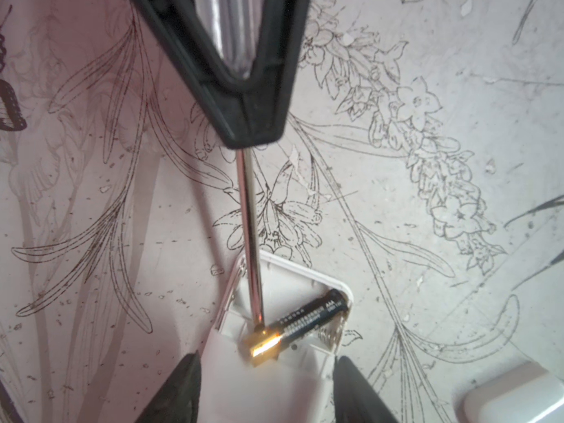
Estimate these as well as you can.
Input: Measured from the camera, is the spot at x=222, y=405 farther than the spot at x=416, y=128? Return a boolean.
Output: False
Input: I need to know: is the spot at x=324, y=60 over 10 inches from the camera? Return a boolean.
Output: False
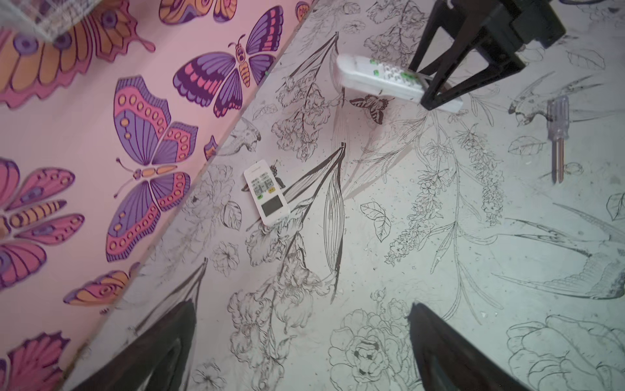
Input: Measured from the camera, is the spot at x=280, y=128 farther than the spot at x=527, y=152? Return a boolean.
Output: True
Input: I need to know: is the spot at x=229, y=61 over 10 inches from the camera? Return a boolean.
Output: True
